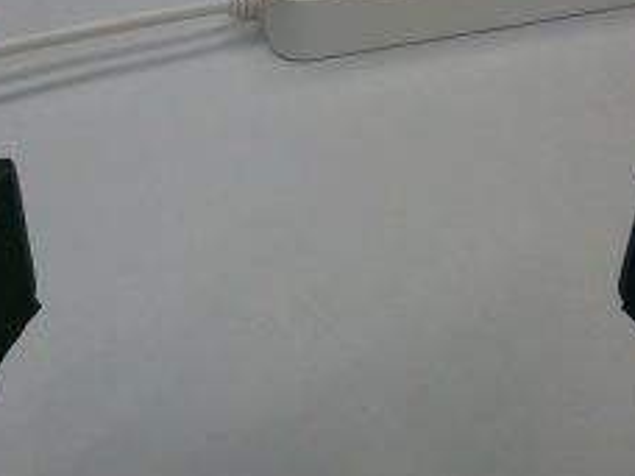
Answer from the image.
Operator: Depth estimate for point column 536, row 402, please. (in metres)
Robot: 0.172 m from the camera.
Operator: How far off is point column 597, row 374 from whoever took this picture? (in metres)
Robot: About 0.177 m from the camera.
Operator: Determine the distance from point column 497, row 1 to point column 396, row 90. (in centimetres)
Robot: About 7.1 cm.
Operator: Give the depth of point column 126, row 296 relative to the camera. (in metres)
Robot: Depth: 0.195 m.
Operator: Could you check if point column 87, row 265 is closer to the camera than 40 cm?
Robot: yes
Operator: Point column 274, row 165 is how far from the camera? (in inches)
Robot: That's 9.3 in.
